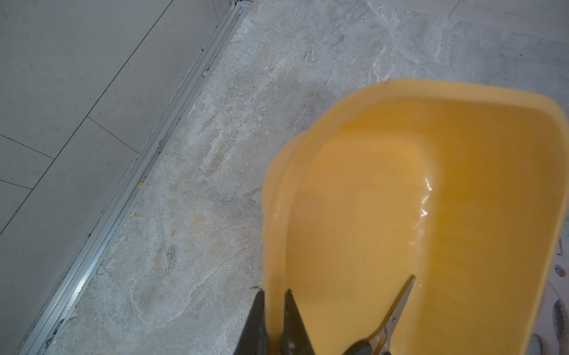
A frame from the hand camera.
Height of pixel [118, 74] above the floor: 3.9 cm.
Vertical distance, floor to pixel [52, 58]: 9.3 cm.
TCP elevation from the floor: 12.9 cm.
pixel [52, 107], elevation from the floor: 7.0 cm.
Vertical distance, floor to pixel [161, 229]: 0.0 cm.
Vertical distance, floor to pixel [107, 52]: 6.2 cm.
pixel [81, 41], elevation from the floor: 8.5 cm.
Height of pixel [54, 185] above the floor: 2.6 cm.
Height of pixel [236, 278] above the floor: 0.0 cm.
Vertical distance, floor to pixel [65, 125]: 5.1 cm.
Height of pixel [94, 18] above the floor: 8.9 cm.
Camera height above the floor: 23.5 cm.
